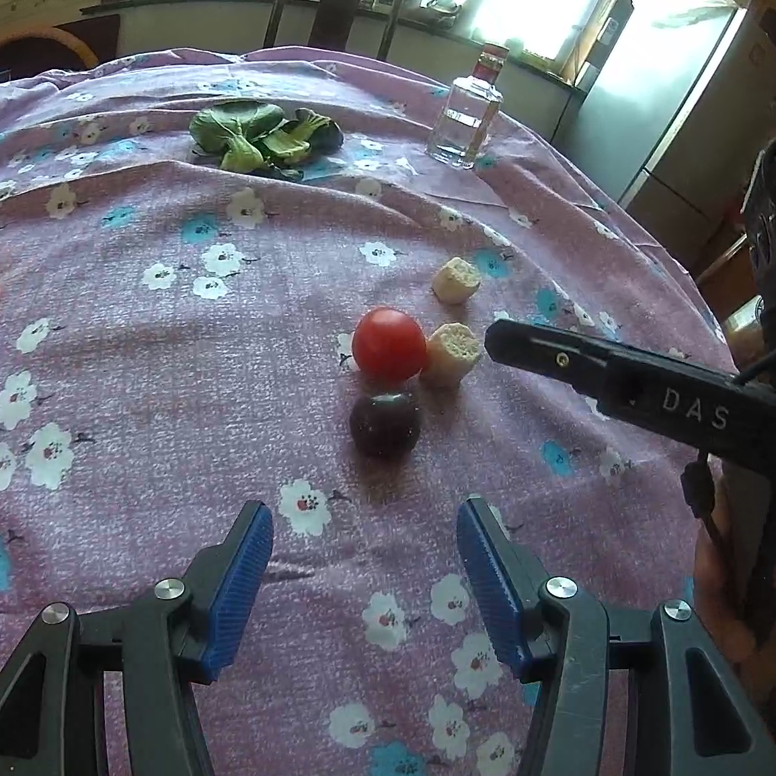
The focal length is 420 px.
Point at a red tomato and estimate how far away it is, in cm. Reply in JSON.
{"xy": [388, 344], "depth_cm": 17.1}
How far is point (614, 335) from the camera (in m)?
0.272
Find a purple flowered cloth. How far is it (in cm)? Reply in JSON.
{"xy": [158, 359], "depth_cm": 16.3}
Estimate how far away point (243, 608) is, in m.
0.086
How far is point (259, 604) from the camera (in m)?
0.124
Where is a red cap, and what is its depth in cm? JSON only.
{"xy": [488, 63], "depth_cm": 27.9}
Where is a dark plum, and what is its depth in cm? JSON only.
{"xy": [384, 423], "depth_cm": 15.5}
